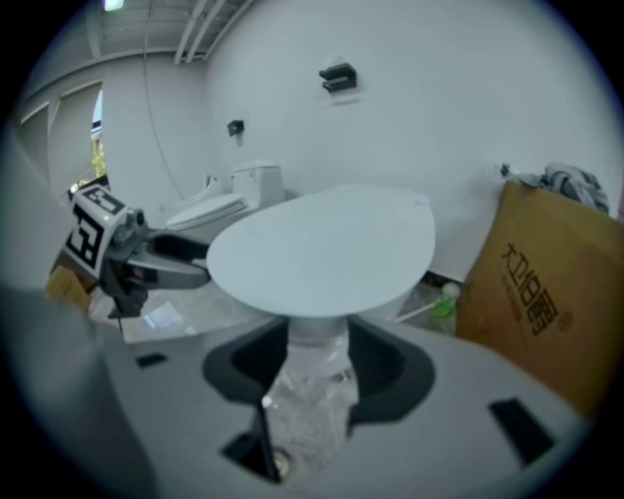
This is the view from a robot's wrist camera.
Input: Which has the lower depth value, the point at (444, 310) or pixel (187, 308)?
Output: the point at (444, 310)
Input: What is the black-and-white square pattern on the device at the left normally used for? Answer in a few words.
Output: Visual tracking by a camera
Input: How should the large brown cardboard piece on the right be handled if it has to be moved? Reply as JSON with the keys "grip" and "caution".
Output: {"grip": "hold it firmly by an edge", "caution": "avoid bending it or dropping the grey item resting on top"}
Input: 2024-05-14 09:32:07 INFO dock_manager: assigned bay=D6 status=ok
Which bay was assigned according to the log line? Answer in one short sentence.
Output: The assigned bay was D6.
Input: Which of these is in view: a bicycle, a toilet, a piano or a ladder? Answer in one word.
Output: Toilet
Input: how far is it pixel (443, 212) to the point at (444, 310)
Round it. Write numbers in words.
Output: forty-seven centimetres
